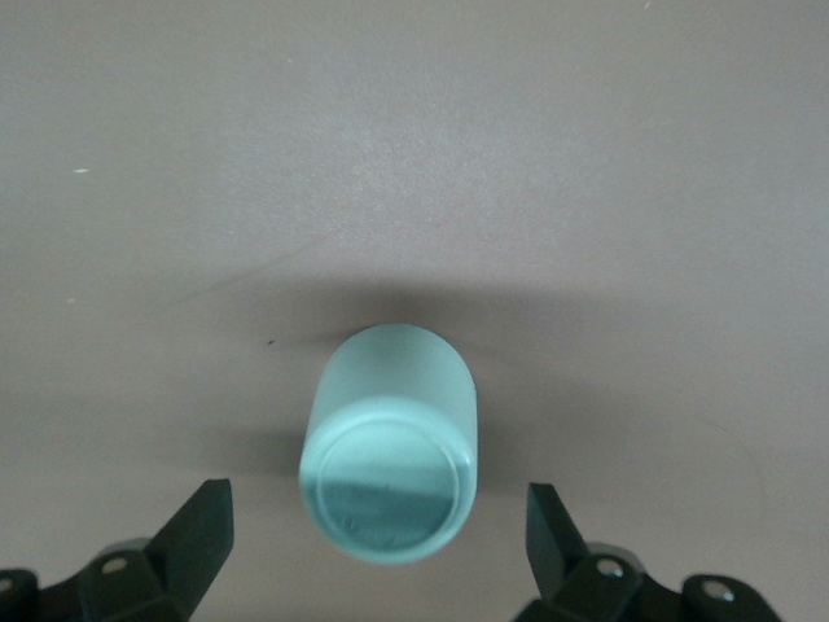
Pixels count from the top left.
Measured from the fingertips, the mint-green cup near (x=390, y=452) is 2.3 cm away.
